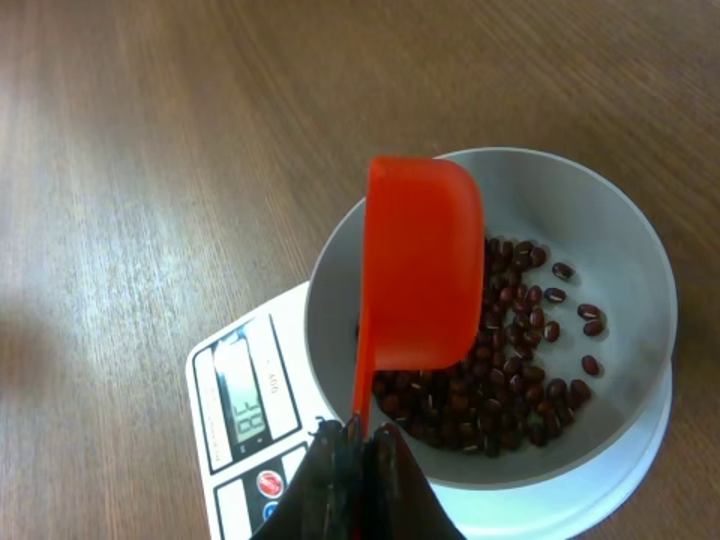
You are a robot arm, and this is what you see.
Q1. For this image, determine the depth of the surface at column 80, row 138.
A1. 0.448 meters

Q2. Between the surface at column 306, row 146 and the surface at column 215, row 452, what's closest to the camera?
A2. the surface at column 215, row 452

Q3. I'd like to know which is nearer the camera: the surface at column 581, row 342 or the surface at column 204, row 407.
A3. the surface at column 581, row 342

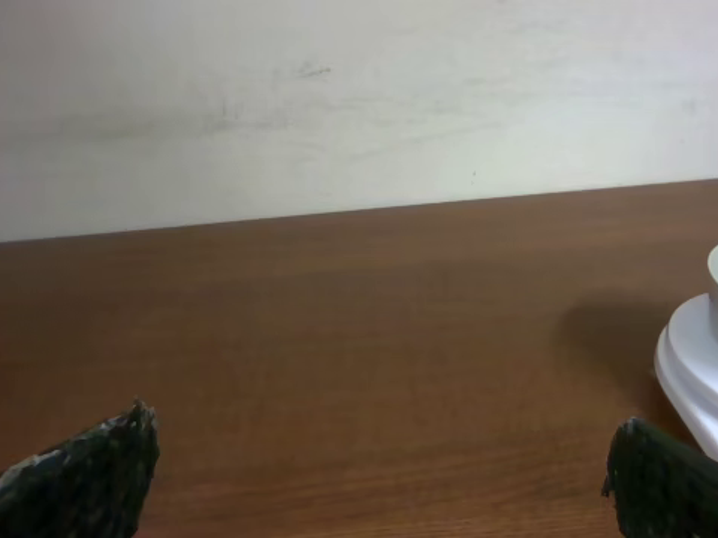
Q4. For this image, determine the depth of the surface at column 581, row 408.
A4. 0.308 meters

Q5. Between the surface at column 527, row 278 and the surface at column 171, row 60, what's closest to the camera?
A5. the surface at column 527, row 278

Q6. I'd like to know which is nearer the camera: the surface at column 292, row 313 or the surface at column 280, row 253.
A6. the surface at column 292, row 313

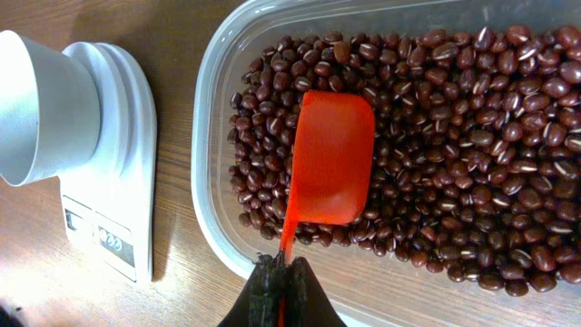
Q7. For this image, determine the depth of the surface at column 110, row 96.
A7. 0.237 meters

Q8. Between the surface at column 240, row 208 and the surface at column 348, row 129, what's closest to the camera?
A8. the surface at column 348, row 129

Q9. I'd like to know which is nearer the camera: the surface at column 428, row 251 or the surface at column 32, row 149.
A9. the surface at column 428, row 251

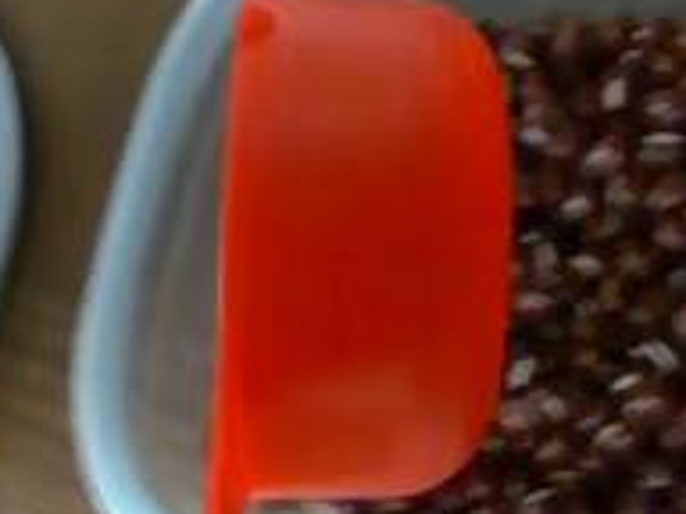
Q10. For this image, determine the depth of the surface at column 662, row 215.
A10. 0.178 meters

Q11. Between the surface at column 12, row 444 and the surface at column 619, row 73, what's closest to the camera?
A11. the surface at column 619, row 73

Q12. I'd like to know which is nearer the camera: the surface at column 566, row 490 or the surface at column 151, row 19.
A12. the surface at column 566, row 490

